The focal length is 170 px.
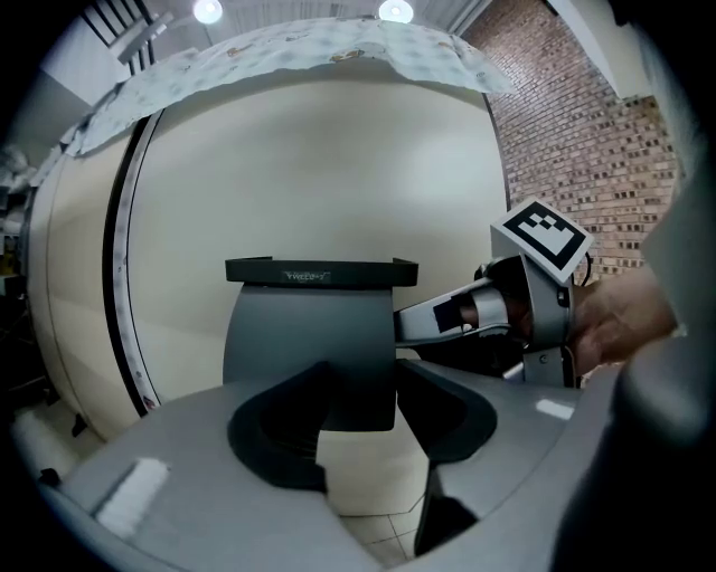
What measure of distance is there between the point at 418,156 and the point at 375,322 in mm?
268

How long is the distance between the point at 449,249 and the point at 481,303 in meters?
0.174

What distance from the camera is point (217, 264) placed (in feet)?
0.747

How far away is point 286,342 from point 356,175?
23.4 centimetres

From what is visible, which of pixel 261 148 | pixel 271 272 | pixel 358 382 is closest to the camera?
pixel 358 382

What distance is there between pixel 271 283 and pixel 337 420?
4.64 inches

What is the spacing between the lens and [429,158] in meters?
0.222

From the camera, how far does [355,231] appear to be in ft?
0.757

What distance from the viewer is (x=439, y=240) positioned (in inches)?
9.31

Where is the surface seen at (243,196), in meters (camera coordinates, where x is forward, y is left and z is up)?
(0.218, 0.182, 0.138)

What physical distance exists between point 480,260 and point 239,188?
409 mm

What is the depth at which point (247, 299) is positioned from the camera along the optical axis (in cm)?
11.1

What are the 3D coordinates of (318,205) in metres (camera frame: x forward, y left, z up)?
(0.225, 0.058, 0.113)

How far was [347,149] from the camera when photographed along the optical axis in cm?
21.7

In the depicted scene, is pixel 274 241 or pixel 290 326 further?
pixel 274 241

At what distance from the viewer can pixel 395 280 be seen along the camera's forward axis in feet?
0.448

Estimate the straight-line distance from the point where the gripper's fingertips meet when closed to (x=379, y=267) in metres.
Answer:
0.072

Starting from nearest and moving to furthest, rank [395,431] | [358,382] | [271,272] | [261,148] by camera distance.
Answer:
[358,382] → [271,272] → [261,148] → [395,431]

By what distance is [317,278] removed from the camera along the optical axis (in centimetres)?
13.1

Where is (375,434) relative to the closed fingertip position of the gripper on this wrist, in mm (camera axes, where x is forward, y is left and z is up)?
(147, -23, -234)

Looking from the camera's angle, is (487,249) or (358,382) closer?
(358,382)

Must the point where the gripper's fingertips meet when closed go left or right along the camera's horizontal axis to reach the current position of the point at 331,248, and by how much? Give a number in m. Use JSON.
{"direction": "left", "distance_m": 0.046}

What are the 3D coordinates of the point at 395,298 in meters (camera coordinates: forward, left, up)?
(0.245, -0.054, -0.023)

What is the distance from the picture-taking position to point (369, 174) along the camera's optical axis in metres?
0.223

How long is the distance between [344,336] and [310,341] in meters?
0.022

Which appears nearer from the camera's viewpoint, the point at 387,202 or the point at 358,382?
the point at 358,382

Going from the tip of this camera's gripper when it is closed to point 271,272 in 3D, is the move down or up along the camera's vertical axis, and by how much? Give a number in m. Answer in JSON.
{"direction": "up", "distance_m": 0.063}
